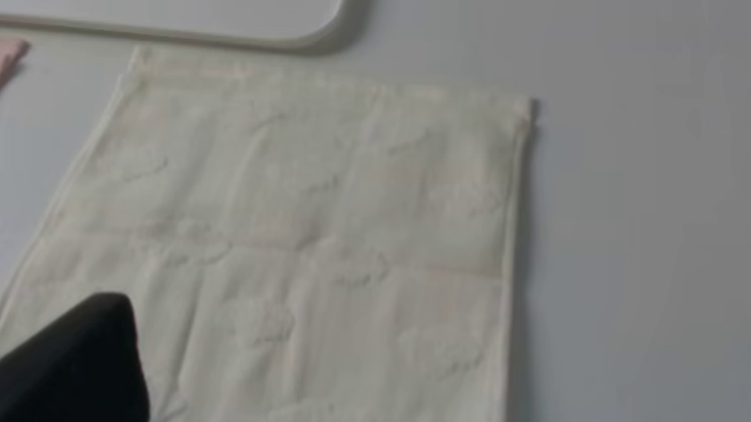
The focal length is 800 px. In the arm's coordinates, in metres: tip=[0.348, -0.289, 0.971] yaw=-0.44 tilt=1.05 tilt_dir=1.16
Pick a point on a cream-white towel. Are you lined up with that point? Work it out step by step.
Cream-white towel: at (307, 241)
Where the gripper would land if it went straight down: below the image
Gap right in the image ≈ -0.080 m
Gap up in the image ≈ 0.158 m
Image right, in the arm's axes = (cos(yaw), sin(yaw)) = (cos(-0.44), sin(-0.44)) = (0.905, -0.426)
Image up, in the arm's axes = (-sin(yaw), cos(yaw)) = (0.426, 0.905)
Move = gap right · image right + gap up · image up = -0.080 · (0.905, -0.426) + 0.158 · (0.426, 0.905) = (-0.005, 0.177) m
Goal = tip + move = (0.348, -0.289) + (-0.005, 0.177) = (0.343, -0.112) m
Distance to move = √((-0.005)² + 0.177²) = 0.177 m
Lined up (within 0.02 m)? 0.177 ≥ 0.02, so no
